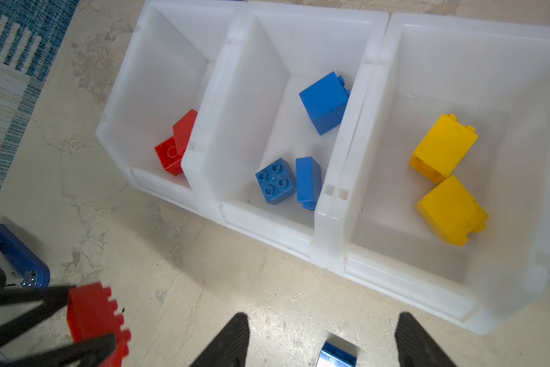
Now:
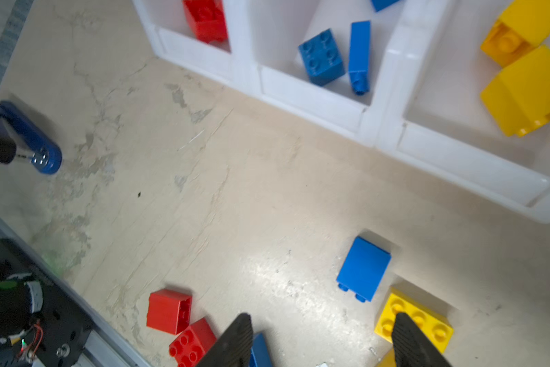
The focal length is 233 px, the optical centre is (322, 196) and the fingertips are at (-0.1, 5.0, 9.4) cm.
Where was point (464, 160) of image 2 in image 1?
[402, 284]
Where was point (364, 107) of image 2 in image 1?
[311, 239]
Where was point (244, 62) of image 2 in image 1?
[206, 204]
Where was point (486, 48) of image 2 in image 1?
[413, 165]
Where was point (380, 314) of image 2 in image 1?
out of view
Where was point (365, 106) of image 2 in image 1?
[312, 239]
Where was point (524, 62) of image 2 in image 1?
[439, 192]
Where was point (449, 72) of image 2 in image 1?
[386, 186]
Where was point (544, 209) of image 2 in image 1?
[475, 324]
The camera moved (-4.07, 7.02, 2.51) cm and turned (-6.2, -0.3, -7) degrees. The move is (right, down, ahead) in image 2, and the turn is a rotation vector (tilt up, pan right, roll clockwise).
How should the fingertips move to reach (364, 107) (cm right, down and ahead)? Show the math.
Match in image 1: (311, 239)
Lens distortion: small, but non-square pixels can throw off triangulation
Estimated depth: about 16.3 cm
Right of the camera: about 2.9 cm
Down from the camera: about -5.9 cm
Offset = (right, down, depth) - fingertips = (2.9, -5.9, 16.3) - (-0.1, 5.0, 9.4) = (3.0, -10.9, 6.9) cm
Between the fingers? no
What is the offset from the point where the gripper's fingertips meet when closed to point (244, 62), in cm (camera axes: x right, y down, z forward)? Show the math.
Match in image 1: (206, 204)
Lens distortion: small, but non-square pixels can throw off triangulation
Estimated depth: about 18.4 cm
Right of the camera: about -6.2 cm
Down from the camera: about -10.0 cm
Offset = (right, down, depth) - fingertips = (-6.2, -10.0, 18.4) - (-0.1, 5.0, 9.4) = (-6.1, -15.0, 9.0) cm
Between the fingers? no
